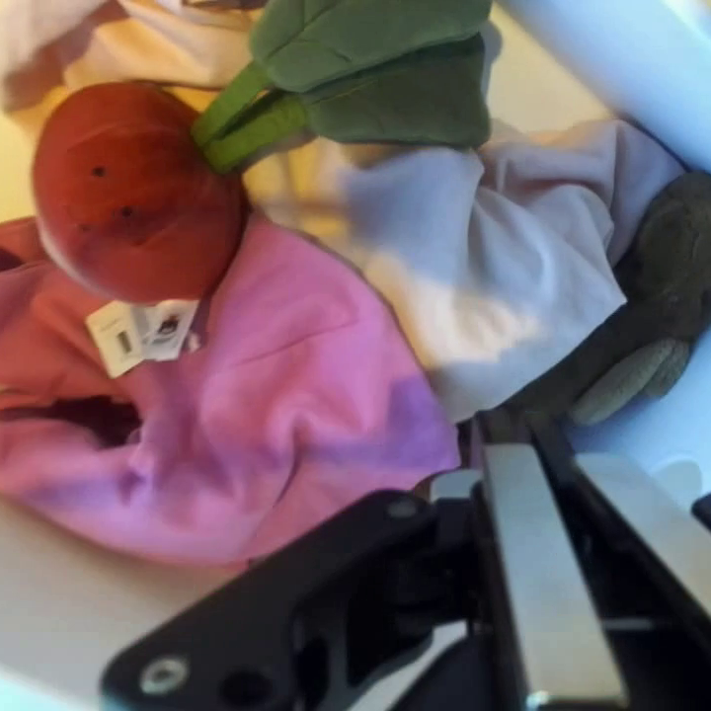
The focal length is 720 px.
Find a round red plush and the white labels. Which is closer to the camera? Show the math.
Round red plush: at (136, 198), depth ≈ 24.3 cm
White labels: at (141, 337), depth ≈ 30.1 cm
Comparison: 24.3 < 30.1
Closer to the camera: round red plush
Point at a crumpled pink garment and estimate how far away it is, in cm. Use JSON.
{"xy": [304, 395], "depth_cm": 27.0}
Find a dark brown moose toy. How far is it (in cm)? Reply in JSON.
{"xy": [689, 237], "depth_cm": 28.0}
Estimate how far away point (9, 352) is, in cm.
30.4
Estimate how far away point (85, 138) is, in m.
0.237
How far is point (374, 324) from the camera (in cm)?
26.4
